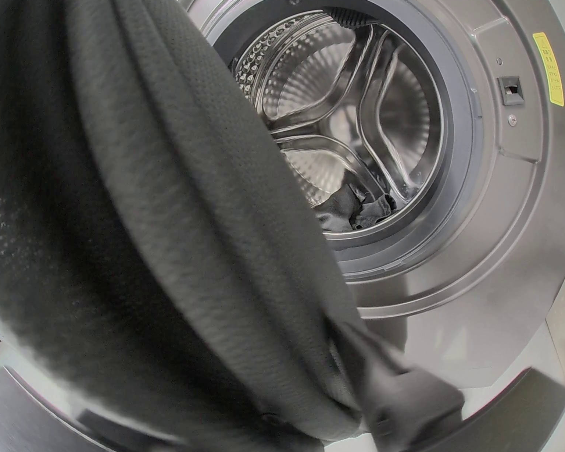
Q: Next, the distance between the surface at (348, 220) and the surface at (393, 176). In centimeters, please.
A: Roughly 19.6 cm.
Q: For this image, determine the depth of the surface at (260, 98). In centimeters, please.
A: Depth: 44.5 cm.
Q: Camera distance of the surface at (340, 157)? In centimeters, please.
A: Roughly 42.4 cm from the viewpoint.
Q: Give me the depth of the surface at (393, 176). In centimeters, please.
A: It's 39.2 cm away.
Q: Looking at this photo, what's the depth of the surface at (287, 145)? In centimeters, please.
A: Looks like 48.3 cm.
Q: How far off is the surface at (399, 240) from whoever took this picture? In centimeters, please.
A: I'd say 17.8 cm.
